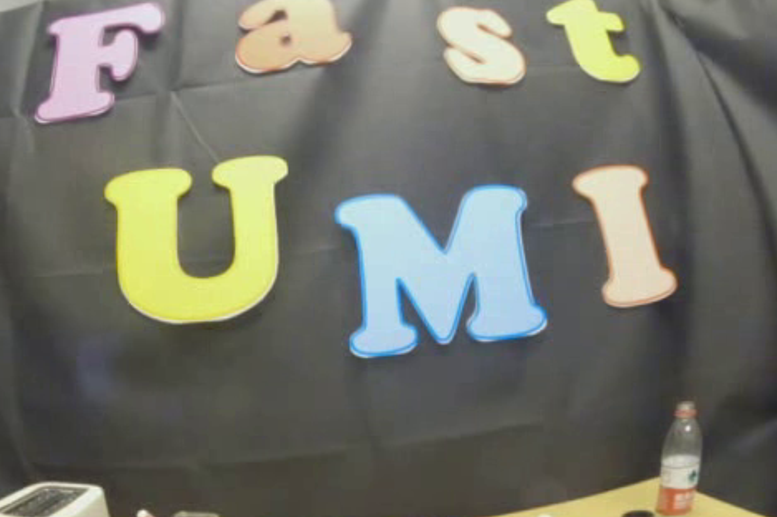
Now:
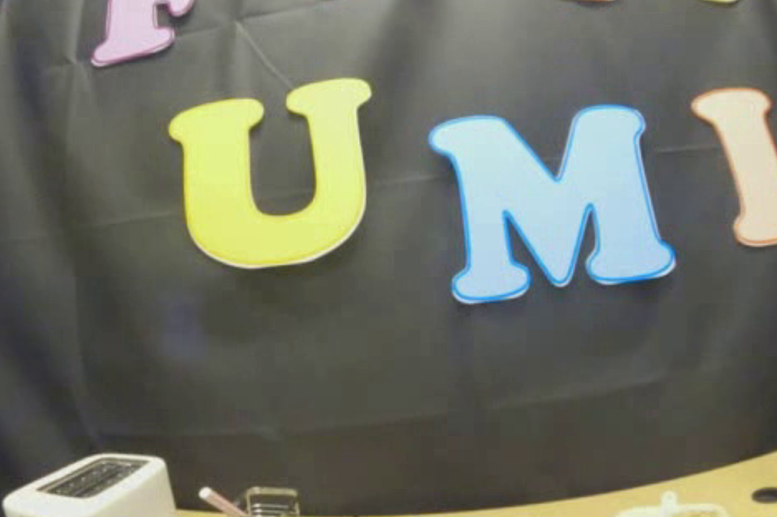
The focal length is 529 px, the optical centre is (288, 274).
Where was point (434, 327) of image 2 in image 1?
[335, 376]
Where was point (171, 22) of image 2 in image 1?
[112, 86]
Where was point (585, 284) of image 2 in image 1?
[466, 341]
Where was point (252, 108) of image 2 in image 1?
[181, 178]
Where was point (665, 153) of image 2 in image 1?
[543, 227]
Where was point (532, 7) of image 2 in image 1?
[439, 90]
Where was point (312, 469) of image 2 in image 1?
[227, 497]
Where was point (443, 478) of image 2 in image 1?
[343, 504]
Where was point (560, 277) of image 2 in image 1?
[444, 336]
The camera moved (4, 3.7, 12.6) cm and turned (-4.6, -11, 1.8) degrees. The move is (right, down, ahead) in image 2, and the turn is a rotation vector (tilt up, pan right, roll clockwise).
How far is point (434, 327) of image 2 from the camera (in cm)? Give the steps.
Same point in image 1: (335, 376)
Lens distortion: too large to triangulate
Depth ~ 80.3 cm
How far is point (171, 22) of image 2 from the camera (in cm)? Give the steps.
Same point in image 1: (112, 86)
Lens distortion: too large to triangulate
Depth ~ 97.5 cm
